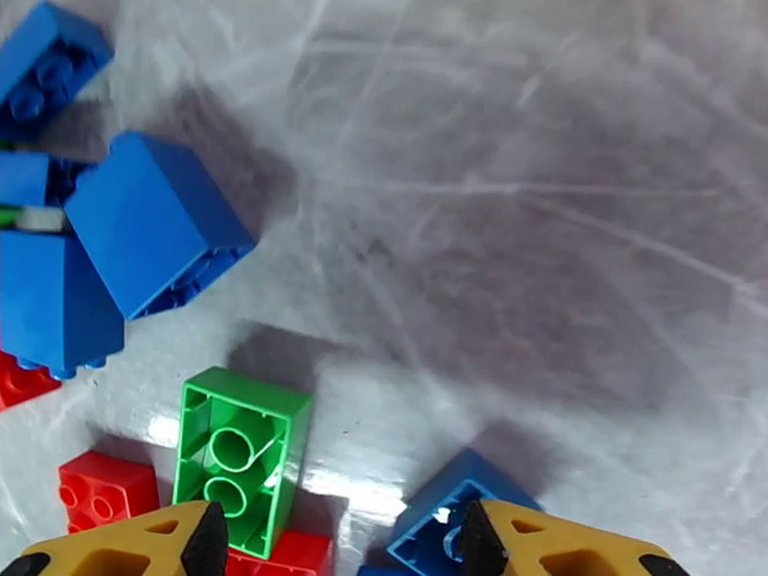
After releasing the blue brick at 447,520, which way in the camera image should the wrist move to get to the green brick at 240,458, right or left?
Left.

Which side of the blue brick at 447,520, left or right from the camera's view, can a gripper come in from sideways with no risk of bumping the green brick at 240,458?
Right.

